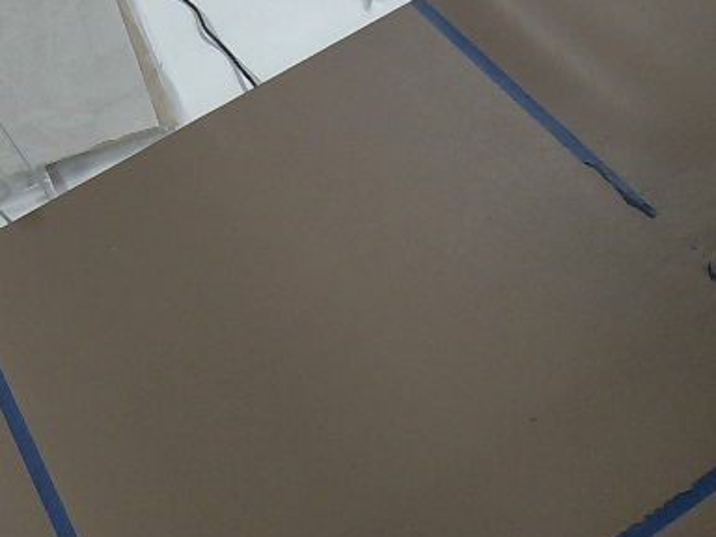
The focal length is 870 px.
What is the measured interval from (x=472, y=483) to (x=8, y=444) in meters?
0.281

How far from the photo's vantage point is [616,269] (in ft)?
1.790

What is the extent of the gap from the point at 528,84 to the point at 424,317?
199mm

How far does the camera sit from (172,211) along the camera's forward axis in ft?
1.971

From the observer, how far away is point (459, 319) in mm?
537

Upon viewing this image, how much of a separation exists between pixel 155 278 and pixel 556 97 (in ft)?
0.997

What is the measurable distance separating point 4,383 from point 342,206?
250 millimetres

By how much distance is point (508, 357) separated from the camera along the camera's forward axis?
0.521 m

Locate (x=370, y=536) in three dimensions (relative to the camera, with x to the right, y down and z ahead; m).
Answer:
(0.007, 0.147, 0.473)

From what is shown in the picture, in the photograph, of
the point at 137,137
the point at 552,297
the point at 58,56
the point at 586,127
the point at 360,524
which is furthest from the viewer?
the point at 58,56

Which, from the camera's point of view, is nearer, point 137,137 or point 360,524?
point 360,524

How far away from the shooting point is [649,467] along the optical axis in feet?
1.575

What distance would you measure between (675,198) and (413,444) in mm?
234

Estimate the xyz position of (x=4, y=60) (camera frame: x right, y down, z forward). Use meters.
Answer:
(-0.342, -0.202, 0.827)

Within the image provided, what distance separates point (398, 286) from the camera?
55.3 centimetres

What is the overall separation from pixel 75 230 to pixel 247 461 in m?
0.217

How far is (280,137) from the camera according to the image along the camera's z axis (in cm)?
62.6

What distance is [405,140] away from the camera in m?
0.613

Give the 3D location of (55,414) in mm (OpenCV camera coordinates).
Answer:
(-189, 91, 527)

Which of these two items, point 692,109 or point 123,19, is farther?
point 123,19

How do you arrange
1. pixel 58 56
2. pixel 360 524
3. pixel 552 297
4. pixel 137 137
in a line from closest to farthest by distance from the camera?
pixel 360 524 < pixel 552 297 < pixel 137 137 < pixel 58 56

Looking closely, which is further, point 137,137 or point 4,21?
point 4,21

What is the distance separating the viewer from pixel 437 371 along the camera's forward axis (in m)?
0.520
